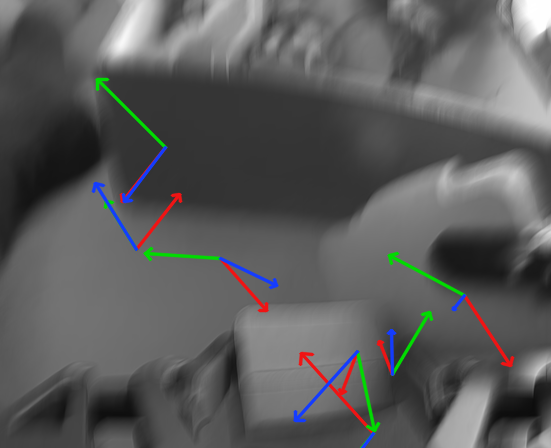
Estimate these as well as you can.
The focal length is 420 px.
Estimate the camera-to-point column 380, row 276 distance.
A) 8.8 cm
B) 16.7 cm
B
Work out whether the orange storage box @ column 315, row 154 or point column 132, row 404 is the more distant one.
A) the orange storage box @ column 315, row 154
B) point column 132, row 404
A
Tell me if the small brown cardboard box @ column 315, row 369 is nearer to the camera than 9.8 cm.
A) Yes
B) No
B
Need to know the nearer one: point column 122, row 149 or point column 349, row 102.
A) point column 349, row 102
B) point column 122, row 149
A
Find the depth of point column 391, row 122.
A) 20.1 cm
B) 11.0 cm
A
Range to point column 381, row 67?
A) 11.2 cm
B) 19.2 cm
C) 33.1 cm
C
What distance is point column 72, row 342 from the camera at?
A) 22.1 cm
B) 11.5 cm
A
